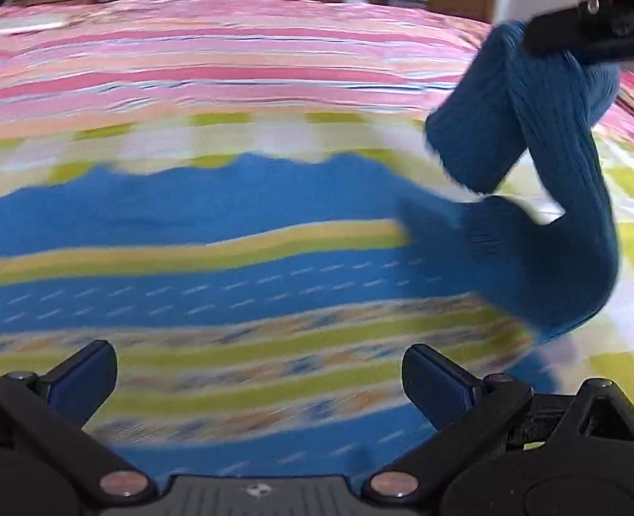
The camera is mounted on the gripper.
Prompt: If you measured from the camera, would the spot at pixel (157, 235) or the spot at pixel (134, 94) be closer?
Response: The spot at pixel (157, 235).

Prompt: Tell me if the spot at pixel (457, 46) is nearer to the camera than 400mm. Return a boolean.
Response: False

Prompt: need distance the spot at pixel (257, 173) to the spot at pixel (457, 46)
Answer in mm.
Response: 635mm.

Prompt: Which of the two, the spot at pixel (386, 393) or the spot at pixel (333, 71), is further from the camera?
Response: The spot at pixel (333, 71).

Prompt: Are the camera and the spot at pixel (257, 173) separated by more than 100mm? Return a boolean.
Response: True

Prompt: How far does the spot at pixel (587, 402) lie from the point of view of this shot, in mm?
Response: 83mm.

